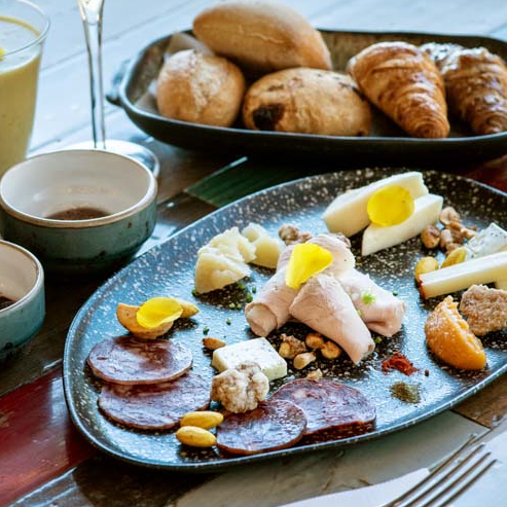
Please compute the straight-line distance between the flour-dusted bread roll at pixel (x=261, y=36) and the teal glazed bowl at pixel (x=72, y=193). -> 16.9 cm.
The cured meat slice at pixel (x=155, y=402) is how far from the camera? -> 82.2 cm.
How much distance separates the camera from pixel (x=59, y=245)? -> 89.3 cm.
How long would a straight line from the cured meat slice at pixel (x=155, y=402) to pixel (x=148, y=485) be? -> 4.6 cm.
